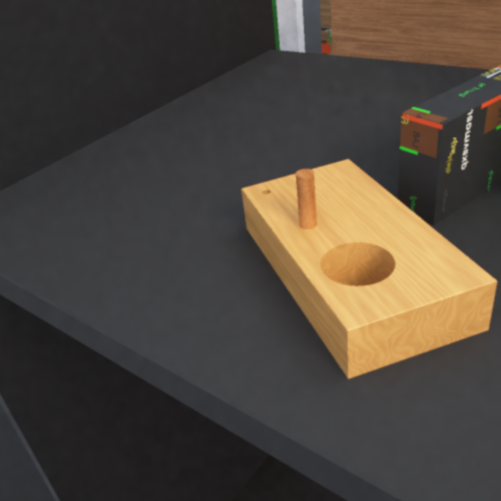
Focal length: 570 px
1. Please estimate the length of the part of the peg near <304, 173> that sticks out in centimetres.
3.8
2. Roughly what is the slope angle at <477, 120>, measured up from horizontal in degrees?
90
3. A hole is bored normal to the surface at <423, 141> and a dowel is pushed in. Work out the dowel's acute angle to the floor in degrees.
0
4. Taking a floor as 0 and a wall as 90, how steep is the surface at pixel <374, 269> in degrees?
90
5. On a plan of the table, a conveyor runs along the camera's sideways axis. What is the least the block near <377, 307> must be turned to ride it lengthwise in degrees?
71
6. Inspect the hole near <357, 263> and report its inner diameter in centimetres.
4.3
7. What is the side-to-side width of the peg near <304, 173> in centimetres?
1.1
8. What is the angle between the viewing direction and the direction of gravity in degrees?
55
